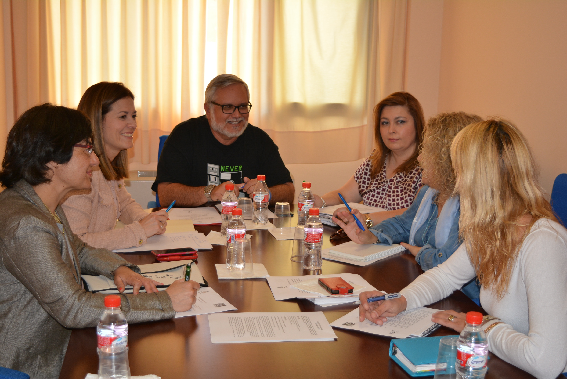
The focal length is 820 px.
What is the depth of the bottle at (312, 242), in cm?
256.6
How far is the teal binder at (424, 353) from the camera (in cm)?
181.9
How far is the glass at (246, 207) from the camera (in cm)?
313.7
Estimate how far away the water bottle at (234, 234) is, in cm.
253.7
